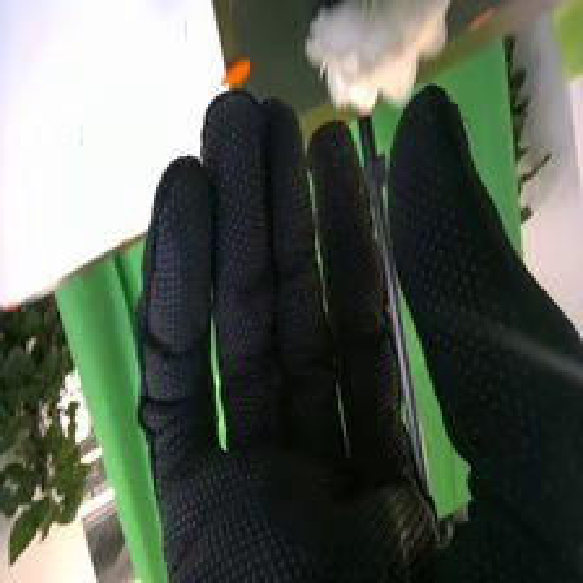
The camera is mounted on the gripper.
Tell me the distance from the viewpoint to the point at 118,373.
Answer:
124.3 cm.
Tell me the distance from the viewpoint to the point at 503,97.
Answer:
125.2 cm.
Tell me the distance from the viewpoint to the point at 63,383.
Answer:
249.4 cm.
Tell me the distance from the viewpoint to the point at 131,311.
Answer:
126.0 cm.
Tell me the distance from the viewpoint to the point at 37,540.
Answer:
244.3 cm.
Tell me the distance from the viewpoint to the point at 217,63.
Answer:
16.7 cm.
